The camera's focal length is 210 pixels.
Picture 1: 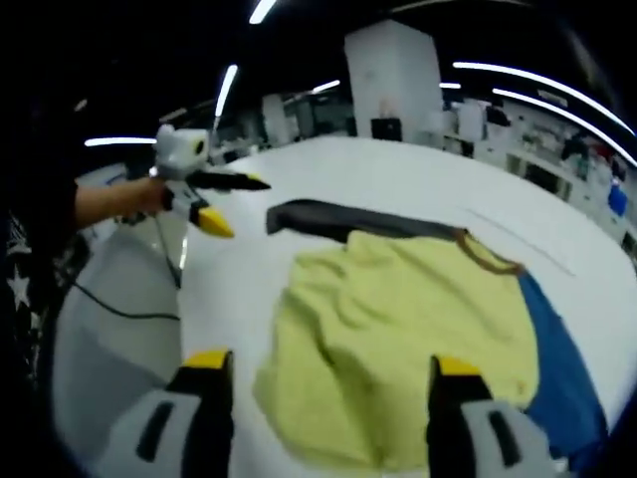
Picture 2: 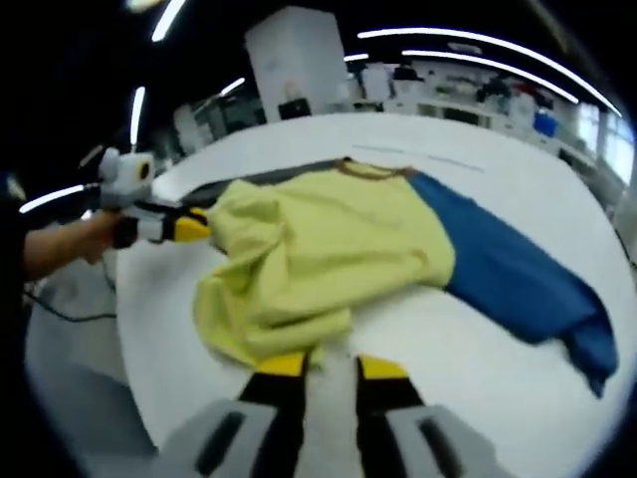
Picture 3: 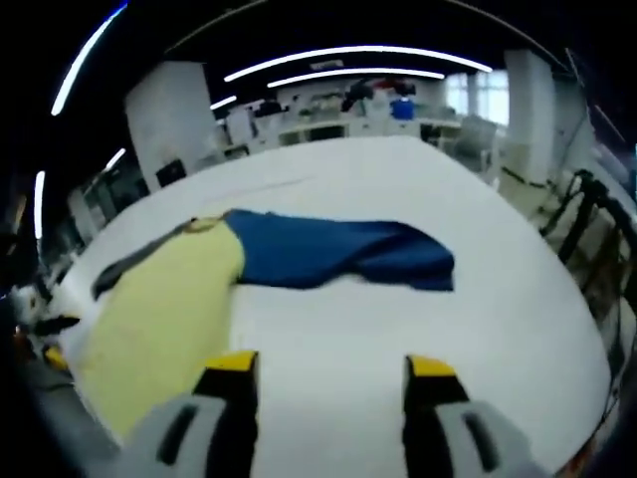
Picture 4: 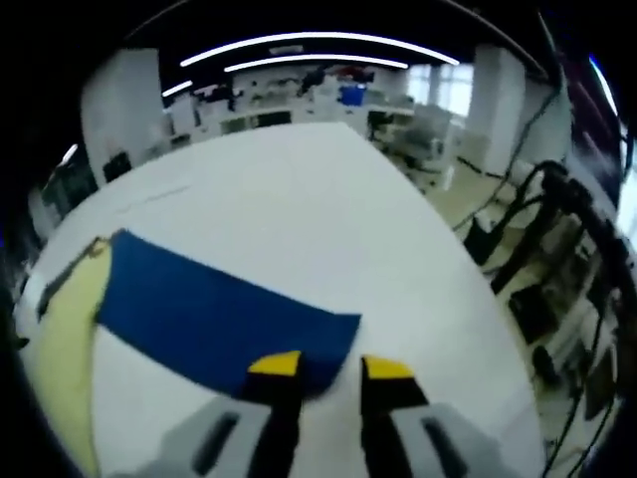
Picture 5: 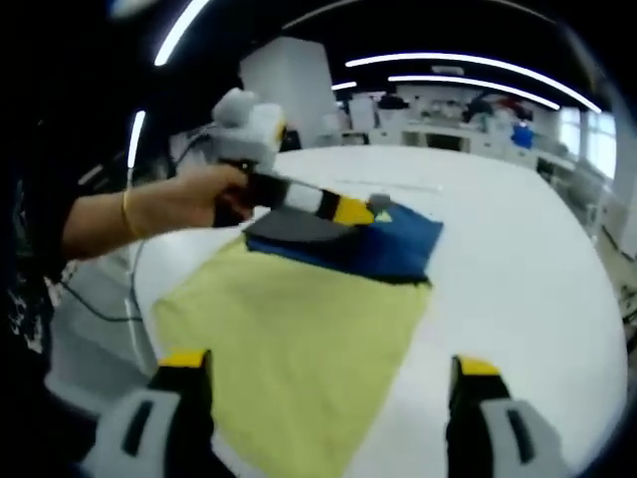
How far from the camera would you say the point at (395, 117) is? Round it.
Approximately 191 cm.
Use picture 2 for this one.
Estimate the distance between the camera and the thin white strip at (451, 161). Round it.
The thin white strip at (451, 161) sits about 32 cm away.
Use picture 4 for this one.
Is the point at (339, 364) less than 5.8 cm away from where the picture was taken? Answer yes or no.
no
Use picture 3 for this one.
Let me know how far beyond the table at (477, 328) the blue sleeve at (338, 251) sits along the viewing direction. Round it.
10 cm.
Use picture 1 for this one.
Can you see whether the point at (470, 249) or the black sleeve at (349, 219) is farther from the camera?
My answer is the black sleeve at (349, 219).
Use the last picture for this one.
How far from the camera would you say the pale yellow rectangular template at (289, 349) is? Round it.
The depth is 19 cm.
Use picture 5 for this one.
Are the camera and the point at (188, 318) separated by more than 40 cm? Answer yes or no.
no
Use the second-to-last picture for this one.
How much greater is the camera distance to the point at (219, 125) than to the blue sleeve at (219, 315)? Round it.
It's 161 cm farther away.
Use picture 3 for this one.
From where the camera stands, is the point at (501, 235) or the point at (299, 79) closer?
The point at (501, 235) is nearer the lens.
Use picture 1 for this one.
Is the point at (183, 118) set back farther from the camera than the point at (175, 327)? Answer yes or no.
yes
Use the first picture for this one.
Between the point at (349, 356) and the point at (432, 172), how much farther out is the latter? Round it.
The gap is 42 cm.
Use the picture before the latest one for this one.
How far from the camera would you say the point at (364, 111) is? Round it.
184 cm from the camera.
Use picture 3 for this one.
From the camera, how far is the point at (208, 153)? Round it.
The camera is 227 cm from the point at (208, 153).
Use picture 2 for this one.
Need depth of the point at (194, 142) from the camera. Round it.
Close to 376 cm.
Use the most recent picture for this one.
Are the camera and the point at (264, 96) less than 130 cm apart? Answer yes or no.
no
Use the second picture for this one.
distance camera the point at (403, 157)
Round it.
Around 35 cm.
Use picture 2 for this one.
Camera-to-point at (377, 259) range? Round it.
The point at (377, 259) sits about 16 cm away.
